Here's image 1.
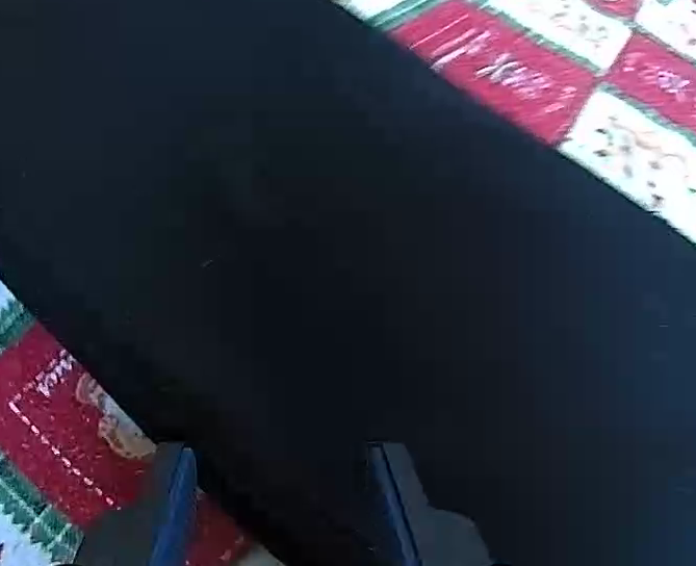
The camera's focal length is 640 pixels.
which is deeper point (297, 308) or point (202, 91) point (202, 91)
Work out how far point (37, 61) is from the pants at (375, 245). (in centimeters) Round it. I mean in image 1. 14 cm
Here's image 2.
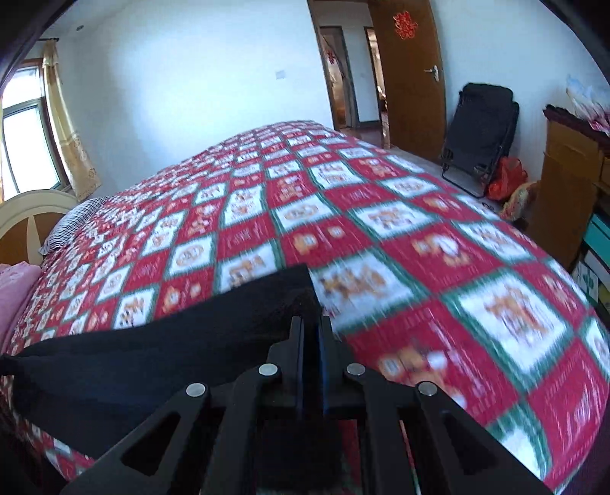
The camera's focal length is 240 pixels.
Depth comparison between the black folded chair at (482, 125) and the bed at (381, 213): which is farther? the black folded chair
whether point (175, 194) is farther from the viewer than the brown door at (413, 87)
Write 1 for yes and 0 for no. 0
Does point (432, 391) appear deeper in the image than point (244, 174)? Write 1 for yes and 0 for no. 0
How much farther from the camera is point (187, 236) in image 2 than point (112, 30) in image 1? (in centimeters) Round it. 20 cm
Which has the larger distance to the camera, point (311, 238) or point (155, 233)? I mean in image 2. point (155, 233)
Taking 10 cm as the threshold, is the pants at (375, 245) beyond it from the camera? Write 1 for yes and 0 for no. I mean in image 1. 1
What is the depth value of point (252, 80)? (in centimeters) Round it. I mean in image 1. 21 cm
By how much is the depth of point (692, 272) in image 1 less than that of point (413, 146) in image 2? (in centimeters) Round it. 221 cm
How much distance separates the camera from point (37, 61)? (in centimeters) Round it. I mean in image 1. 20 cm
